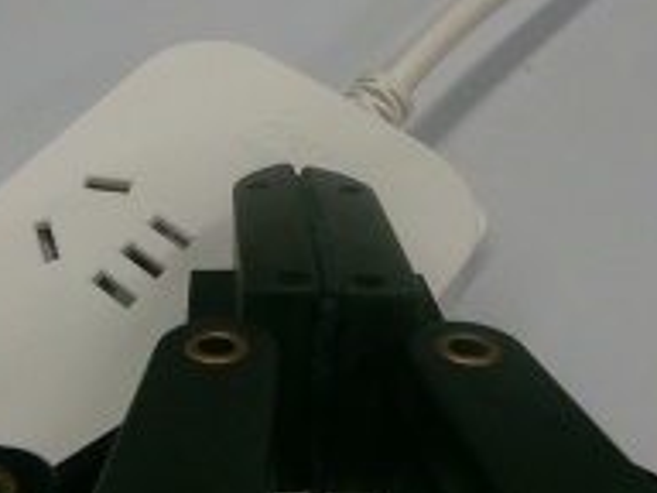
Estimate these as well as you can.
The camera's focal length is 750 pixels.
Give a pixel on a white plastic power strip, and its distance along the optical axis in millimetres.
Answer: 32,323, 106 millimeters
